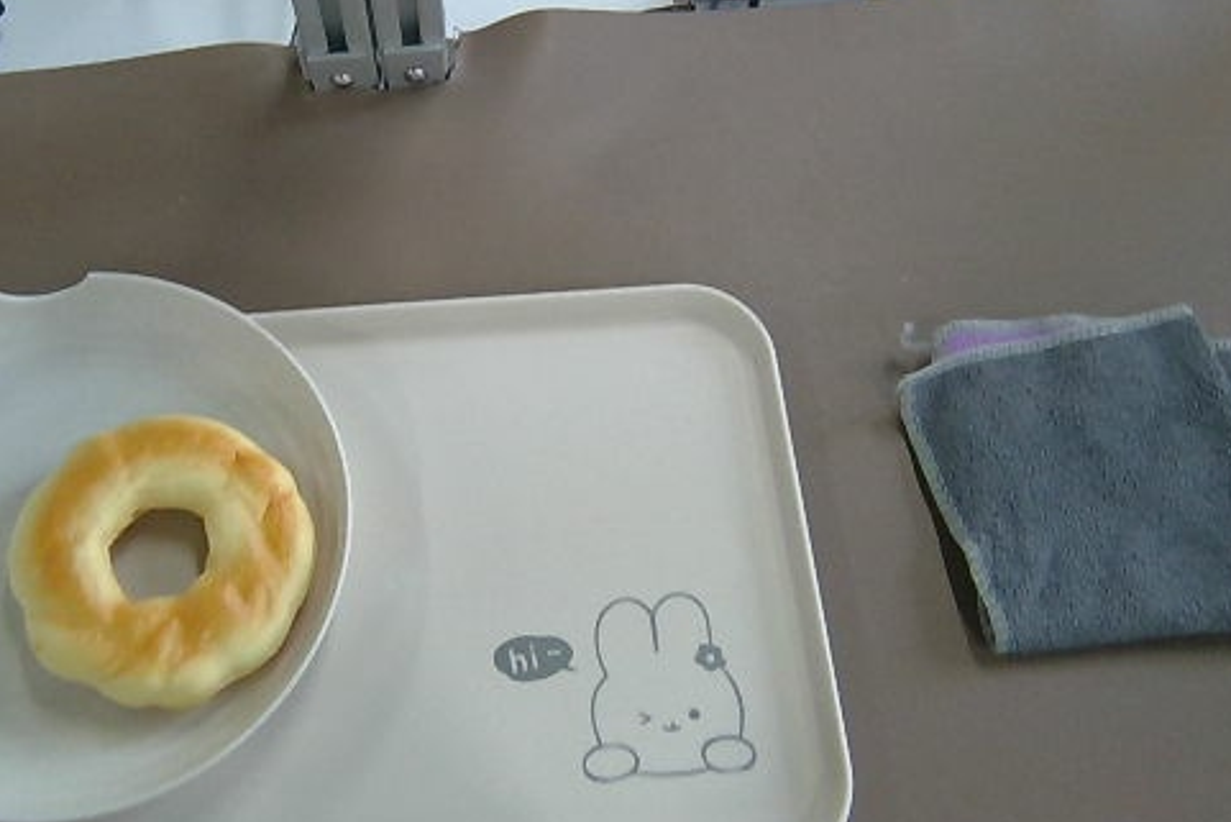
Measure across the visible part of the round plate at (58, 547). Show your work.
Physical size ≈ 19.6 cm
Opposite edges: (16, 298), (104, 813)
Size in pixels = √((104 − 16)² + (813 − 298)²) = 522 px
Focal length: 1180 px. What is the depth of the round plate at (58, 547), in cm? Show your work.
Distance = focal length × physical size / size in pixels = 1180 × 19.6 / 522 = 44.3 cm
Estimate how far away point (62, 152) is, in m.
0.53
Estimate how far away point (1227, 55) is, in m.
0.53
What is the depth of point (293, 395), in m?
0.45
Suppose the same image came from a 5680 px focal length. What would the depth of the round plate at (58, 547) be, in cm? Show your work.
Distance = focal length × physical size / size in pixels = 5680 × 19.6 / 522 = 213.3 cm
